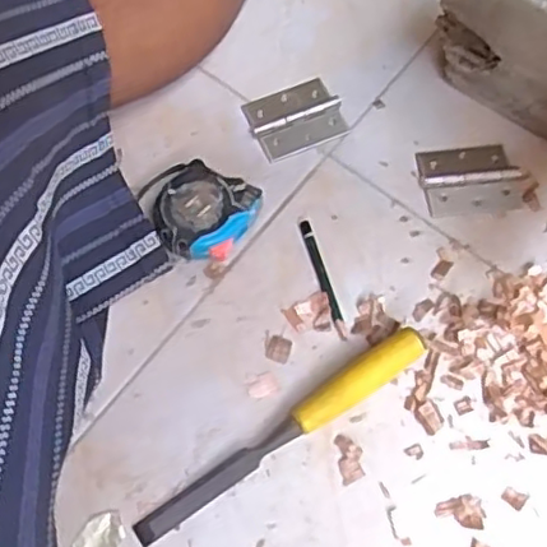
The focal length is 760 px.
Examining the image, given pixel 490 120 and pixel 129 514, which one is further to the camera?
pixel 490 120

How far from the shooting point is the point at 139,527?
0.512 meters

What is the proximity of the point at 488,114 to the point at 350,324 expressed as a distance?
0.744 ft

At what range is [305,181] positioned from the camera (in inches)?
24.46

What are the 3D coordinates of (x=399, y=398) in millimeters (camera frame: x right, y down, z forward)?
(91, 90, 562)

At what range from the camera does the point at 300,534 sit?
0.522 meters

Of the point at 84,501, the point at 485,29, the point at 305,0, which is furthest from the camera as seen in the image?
the point at 305,0

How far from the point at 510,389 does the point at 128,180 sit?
1.079 feet

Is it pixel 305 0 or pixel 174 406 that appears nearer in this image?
pixel 174 406

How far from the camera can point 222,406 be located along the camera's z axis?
548mm

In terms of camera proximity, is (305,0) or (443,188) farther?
(305,0)

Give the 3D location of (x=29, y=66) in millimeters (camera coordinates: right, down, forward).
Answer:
(-155, -131, 472)

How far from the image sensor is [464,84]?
0.652 meters

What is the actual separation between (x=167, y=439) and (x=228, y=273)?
0.133 meters

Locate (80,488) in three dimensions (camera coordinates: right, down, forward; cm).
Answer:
(-13.1, 14.7, 51.8)

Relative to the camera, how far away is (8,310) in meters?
0.439

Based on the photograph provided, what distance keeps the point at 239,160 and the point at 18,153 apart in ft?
0.674

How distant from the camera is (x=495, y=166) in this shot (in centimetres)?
63.7

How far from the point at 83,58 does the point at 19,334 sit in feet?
0.633

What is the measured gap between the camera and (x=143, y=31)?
0.547 metres

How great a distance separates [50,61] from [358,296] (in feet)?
0.918

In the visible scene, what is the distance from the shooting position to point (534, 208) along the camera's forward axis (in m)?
0.628

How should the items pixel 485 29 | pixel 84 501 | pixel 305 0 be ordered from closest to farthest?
pixel 84 501 → pixel 485 29 → pixel 305 0
